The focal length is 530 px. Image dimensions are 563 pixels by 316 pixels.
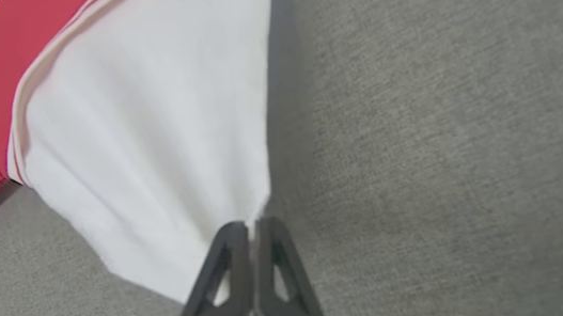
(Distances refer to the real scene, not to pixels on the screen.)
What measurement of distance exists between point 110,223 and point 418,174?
10.1 centimetres

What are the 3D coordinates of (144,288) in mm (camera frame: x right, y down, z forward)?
(-44, 42, 169)

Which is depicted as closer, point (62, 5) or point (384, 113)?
point (384, 113)

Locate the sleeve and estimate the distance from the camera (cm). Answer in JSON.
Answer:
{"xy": [160, 112], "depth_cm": 15.9}

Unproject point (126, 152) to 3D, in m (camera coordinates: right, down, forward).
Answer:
(-0.049, -0.002, 0.165)

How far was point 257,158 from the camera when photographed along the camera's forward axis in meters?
0.136

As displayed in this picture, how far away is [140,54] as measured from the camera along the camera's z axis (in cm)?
16.7

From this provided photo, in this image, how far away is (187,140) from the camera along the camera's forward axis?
0.152 m

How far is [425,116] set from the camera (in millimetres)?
116

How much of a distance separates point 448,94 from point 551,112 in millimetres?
20

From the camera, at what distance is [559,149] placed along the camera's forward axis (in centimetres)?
10.2

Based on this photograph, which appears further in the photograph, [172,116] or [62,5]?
[62,5]

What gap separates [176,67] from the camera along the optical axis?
15.8 cm

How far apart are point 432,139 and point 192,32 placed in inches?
3.09

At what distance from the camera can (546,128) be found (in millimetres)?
103

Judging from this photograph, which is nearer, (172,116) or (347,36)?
(347,36)

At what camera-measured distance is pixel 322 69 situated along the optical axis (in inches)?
5.21

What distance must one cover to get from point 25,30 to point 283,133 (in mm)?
146
